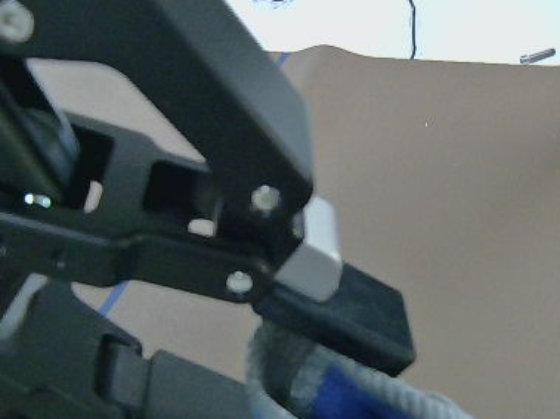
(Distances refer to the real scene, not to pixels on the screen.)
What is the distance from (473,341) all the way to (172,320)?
228 millimetres

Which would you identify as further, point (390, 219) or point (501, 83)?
point (501, 83)

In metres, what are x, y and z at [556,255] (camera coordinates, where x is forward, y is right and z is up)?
(0.485, 0.199, -0.033)

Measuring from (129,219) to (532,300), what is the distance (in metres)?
0.391

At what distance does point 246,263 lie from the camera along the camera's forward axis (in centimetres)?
13.5

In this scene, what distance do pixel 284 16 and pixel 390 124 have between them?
284 millimetres

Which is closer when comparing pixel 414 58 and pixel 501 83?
pixel 501 83

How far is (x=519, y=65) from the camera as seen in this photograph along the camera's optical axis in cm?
64.5

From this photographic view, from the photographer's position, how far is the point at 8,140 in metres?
0.122

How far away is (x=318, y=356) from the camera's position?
145 millimetres

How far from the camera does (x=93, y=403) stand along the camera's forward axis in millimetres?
158

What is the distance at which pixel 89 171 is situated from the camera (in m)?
0.147

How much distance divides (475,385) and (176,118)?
1.204 ft

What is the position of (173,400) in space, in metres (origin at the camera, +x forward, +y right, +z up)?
(0.174, -0.027, -0.049)

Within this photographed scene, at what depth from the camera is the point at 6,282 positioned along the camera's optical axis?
0.451 feet

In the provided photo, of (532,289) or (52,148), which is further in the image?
(532,289)

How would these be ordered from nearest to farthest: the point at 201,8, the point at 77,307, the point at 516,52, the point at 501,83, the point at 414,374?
the point at 201,8 < the point at 77,307 < the point at 414,374 < the point at 501,83 < the point at 516,52

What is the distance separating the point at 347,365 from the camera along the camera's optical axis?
0.470 ft

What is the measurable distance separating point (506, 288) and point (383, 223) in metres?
0.114

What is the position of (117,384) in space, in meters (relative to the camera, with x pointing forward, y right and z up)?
(0.168, -0.040, -0.043)

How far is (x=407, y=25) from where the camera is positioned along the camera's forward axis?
2.524 feet

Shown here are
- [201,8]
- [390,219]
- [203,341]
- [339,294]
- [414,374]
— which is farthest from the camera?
[390,219]

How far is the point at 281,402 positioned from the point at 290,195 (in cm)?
4.6
